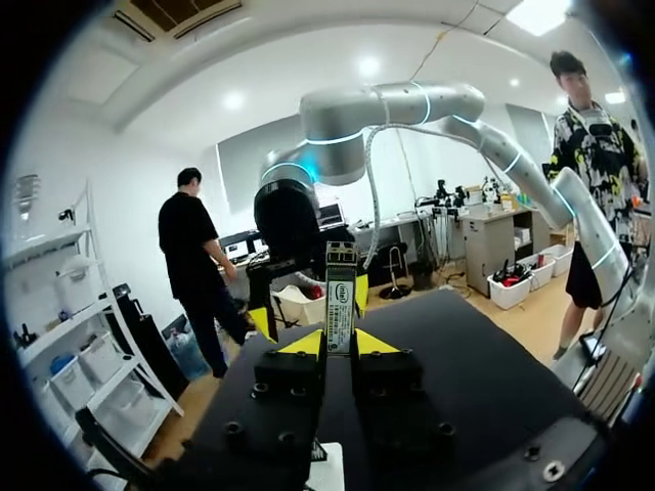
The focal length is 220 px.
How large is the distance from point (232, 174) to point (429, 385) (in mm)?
3438

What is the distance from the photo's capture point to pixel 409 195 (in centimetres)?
281.5

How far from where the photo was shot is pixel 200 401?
3.666 ft

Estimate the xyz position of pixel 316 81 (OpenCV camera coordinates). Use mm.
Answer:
(-239, -1962, 1927)

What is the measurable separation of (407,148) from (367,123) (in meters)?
2.83

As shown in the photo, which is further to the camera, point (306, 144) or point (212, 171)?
point (212, 171)

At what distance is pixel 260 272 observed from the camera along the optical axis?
0.24 metres

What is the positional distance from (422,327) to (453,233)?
7.235 ft

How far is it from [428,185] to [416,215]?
0.65 meters

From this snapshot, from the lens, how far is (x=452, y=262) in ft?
8.38

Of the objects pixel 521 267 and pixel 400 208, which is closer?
pixel 521 267

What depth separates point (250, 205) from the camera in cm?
298.7

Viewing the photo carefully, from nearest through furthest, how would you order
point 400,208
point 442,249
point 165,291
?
point 165,291
point 442,249
point 400,208

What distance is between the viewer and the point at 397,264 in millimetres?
2218

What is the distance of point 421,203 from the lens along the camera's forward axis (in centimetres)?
232.4

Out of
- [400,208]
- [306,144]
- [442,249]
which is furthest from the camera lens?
[400,208]

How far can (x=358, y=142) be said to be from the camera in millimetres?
328

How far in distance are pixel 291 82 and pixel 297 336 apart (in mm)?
2486

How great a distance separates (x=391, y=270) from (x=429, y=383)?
194.7 cm

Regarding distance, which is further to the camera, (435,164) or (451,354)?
(435,164)

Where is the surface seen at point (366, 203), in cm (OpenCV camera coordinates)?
(40.0, -63.9, 285.5)

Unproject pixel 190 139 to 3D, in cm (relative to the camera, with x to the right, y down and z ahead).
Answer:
(-204.6, -154.6, 219.7)

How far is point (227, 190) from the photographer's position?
2940 mm
